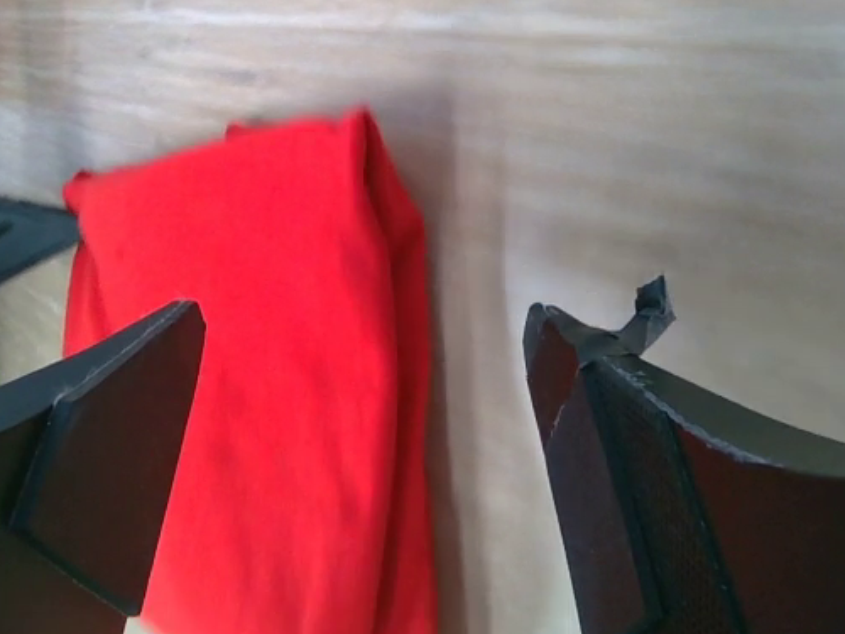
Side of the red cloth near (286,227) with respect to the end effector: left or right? Left.
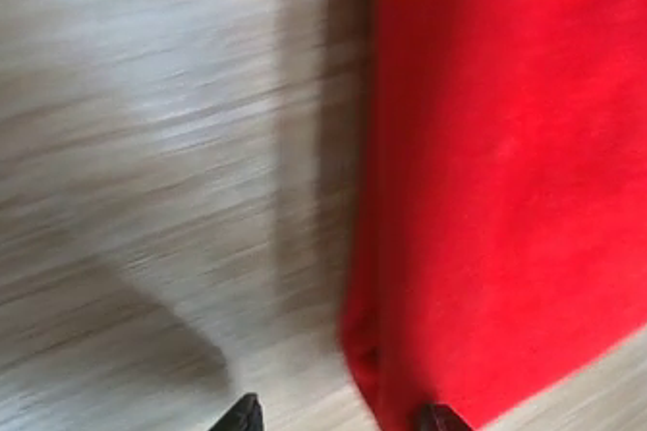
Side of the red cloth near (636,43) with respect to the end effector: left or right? Right.
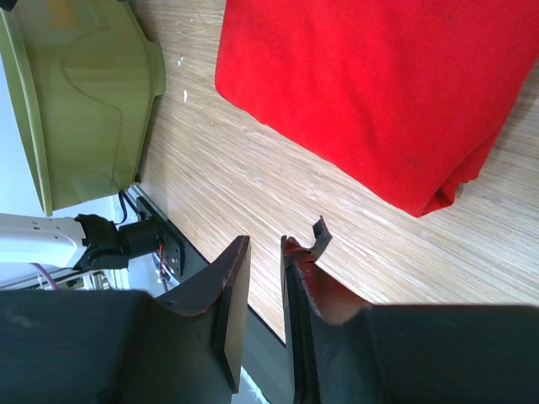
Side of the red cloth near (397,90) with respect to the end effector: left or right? Right.
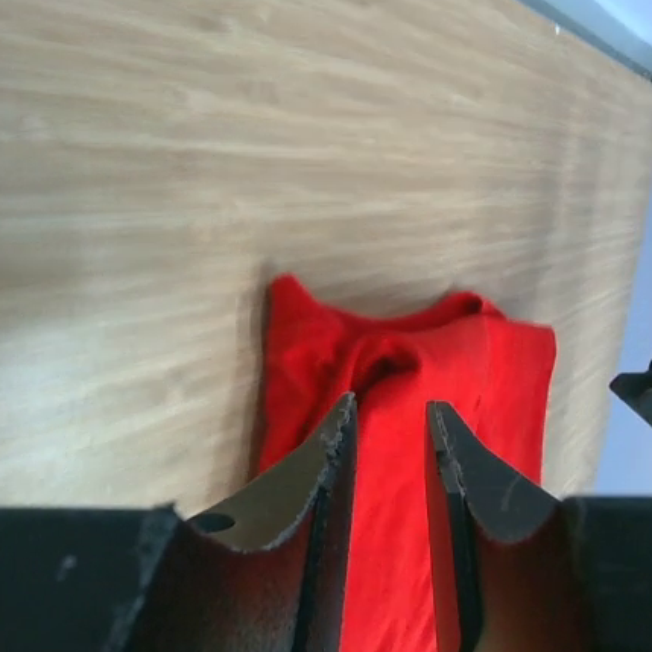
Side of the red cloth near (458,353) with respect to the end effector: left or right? Right.
